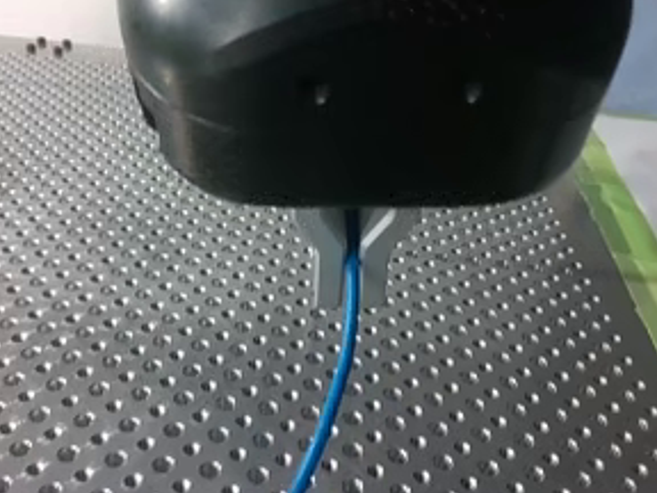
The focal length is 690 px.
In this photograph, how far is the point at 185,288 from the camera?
399 millimetres

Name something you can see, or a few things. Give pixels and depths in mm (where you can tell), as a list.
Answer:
- perforated metal tabletop (33, 316): 364 mm
- thin blue cable (347, 350)

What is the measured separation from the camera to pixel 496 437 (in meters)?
0.323

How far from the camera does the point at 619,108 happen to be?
883mm

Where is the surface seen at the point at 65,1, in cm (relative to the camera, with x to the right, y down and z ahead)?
(-45.9, -42.7, 120.6)

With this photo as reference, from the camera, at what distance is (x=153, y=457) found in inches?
11.33

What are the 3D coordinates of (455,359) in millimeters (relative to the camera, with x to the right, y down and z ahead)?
(67, 60, 370)

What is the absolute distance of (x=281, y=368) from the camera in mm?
347

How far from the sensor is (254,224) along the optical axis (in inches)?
18.65

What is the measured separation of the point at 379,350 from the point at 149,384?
4.77 inches

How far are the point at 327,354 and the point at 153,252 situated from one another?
13.8cm

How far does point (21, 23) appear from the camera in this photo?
1.227m

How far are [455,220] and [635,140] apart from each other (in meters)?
0.309

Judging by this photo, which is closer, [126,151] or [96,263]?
[96,263]

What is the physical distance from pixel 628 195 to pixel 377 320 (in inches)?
12.11

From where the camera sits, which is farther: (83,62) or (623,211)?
(83,62)

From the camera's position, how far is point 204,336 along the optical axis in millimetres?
362

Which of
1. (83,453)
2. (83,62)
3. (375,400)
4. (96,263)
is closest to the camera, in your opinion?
(83,453)
